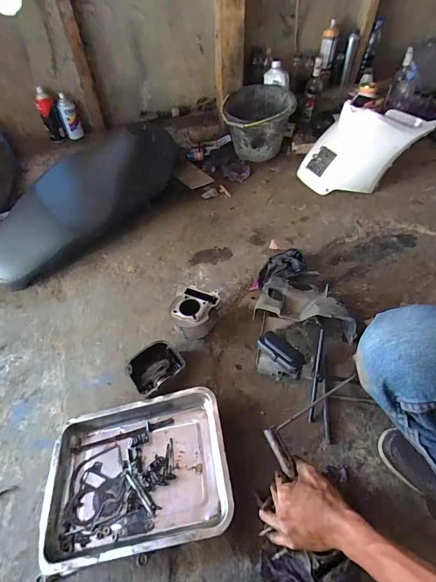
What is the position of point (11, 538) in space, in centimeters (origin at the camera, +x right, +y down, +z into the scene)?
(-40.3, 48.2, 62.5)

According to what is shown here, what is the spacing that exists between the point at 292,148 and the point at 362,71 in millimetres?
648

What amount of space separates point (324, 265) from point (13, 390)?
35.99 inches

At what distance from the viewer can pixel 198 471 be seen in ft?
2.074

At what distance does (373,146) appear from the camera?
105.8cm

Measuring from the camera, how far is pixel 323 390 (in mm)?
713

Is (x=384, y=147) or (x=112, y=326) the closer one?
(x=112, y=326)

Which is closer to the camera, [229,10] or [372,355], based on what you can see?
[372,355]

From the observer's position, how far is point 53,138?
126.0cm

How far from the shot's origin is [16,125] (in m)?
1.271

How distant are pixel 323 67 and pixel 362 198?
0.681 m

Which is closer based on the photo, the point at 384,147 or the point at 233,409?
the point at 233,409

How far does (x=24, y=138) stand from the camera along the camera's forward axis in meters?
1.221

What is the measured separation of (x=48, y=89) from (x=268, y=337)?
122.4cm

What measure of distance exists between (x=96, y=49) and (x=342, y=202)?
3.391 ft

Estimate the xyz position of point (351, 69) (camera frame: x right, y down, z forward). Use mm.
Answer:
(617, -1022, 1486)

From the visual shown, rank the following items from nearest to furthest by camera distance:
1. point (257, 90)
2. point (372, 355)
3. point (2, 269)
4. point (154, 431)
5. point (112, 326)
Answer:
point (372, 355), point (154, 431), point (112, 326), point (2, 269), point (257, 90)

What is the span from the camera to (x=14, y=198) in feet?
4.469

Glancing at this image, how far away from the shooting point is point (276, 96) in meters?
1.276

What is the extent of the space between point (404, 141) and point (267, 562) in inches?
45.89

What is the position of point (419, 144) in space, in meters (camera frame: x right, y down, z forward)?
(0.775, -0.561, 1.238)

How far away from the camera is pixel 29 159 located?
50.33 inches

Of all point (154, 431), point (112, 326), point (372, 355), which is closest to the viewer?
point (372, 355)
